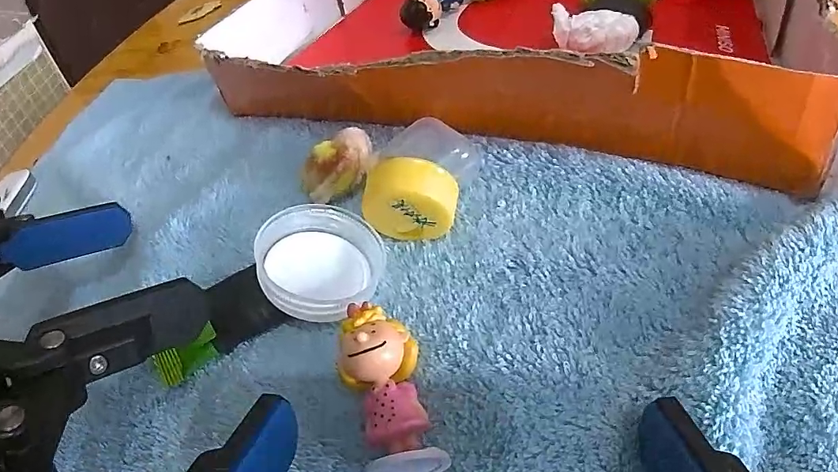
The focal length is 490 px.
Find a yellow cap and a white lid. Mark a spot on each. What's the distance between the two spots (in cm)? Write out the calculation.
Yellow cap: at (410, 194), depth ≈ 13.9 cm
White lid: at (317, 255), depth ≈ 14.5 cm
Offset across the image ≈ 3.4 cm
Depth offset = 14.5 - 13.9 = 0.6 cm
Distance = √(offset across the image² + depth offset²) = √(3.4² + 0.6²) = 3.5 cm
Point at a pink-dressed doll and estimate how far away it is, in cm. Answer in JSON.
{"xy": [379, 352], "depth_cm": 12.0}
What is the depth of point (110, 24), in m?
0.882
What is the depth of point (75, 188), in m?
0.227
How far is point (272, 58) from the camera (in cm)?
24.4
